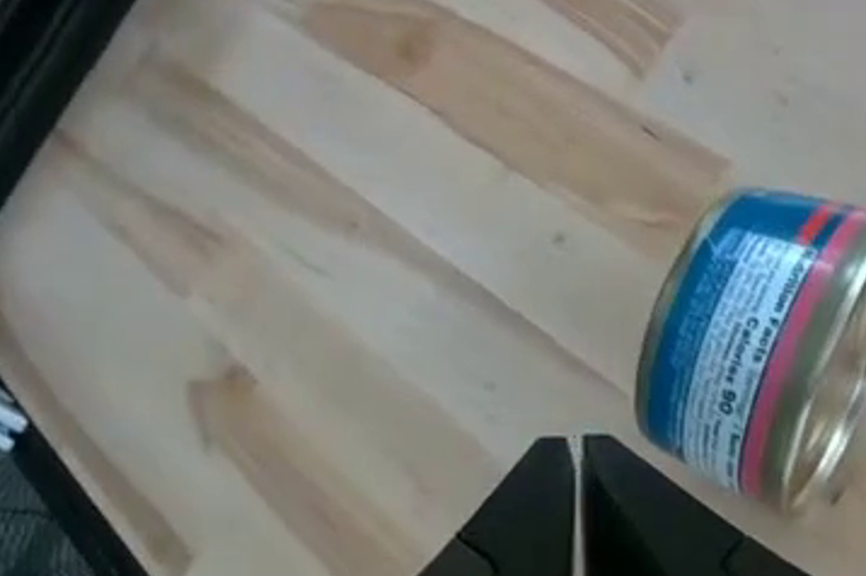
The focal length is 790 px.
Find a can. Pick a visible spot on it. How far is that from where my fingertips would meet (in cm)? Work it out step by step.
Where the fingertips would meet: at (589, 479), depth ≈ 10.9 cm
Can: at (777, 347), depth ≈ 17.6 cm
Ahead = object depth - fingertip depth = 17.6 - 10.9 = 6.7 cm
Right of the fingertips ≈ 4.9 cm
Down from the fingertips ≈ -1.8 cm
Distance = √(ahead² + right² + down²) = √(6.7² + 4.9² + (-1.8)²) = 8.5 cm
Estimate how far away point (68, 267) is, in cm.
40.1
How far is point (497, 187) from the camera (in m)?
0.31
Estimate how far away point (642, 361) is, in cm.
20.0
